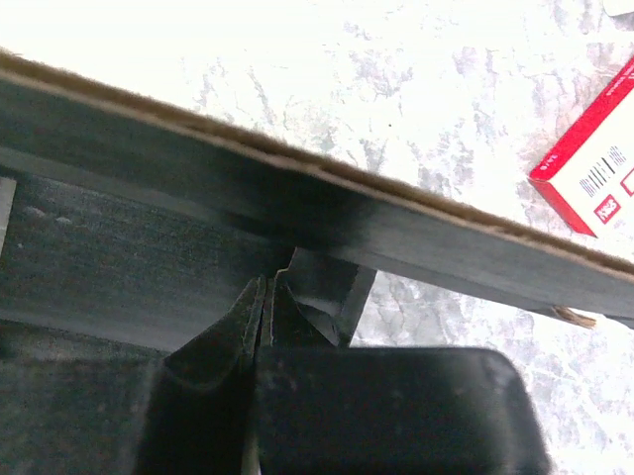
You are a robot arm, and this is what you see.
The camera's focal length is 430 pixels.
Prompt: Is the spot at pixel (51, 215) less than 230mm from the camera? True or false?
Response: True.

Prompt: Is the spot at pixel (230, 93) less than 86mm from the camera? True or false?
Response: False.

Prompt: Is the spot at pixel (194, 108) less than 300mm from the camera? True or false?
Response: True.

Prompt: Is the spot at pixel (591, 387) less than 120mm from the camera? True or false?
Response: False.

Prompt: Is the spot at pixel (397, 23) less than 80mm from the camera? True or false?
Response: False.

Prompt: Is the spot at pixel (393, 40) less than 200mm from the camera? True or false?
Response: True.

